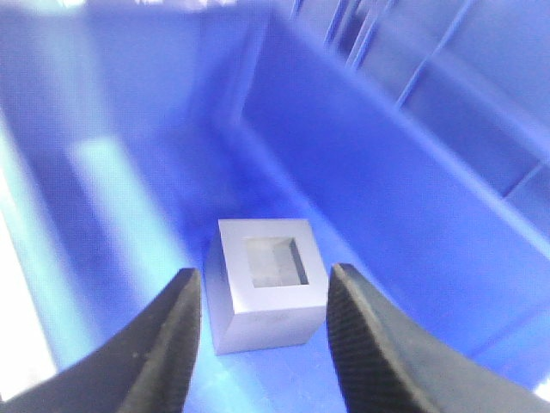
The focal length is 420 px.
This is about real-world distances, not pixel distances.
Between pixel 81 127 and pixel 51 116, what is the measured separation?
0.113 ft

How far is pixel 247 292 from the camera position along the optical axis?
0.33 meters

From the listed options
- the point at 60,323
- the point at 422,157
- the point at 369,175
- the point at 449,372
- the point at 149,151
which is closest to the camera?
the point at 449,372

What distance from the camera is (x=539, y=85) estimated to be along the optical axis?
18.27 inches

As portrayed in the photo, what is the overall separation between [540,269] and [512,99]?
0.23 m

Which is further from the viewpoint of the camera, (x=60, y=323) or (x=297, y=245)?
(x=297, y=245)

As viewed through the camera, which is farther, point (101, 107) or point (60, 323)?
point (101, 107)

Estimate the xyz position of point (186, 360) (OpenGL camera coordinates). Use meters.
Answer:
(-0.020, -0.045, -0.111)

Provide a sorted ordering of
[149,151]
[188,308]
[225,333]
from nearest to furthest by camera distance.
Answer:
[188,308] < [225,333] < [149,151]

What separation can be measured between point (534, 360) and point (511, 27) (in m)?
0.35

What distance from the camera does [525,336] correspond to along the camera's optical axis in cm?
35.8

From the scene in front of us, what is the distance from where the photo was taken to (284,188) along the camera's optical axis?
532 mm

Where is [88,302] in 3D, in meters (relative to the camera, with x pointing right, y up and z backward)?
(-0.151, -0.098, -0.364)

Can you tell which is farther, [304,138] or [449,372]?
[304,138]

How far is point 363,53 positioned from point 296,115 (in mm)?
196

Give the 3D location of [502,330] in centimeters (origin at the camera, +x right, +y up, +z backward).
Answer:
(21.3, -12.8, -37.8)

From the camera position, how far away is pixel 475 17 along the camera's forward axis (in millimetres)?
493

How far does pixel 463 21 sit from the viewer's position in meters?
0.51

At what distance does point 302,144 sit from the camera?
0.52 metres

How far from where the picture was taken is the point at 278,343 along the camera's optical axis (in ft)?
1.23

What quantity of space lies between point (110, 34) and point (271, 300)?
0.30m

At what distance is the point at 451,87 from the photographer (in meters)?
0.53

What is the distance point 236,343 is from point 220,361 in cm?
2.1
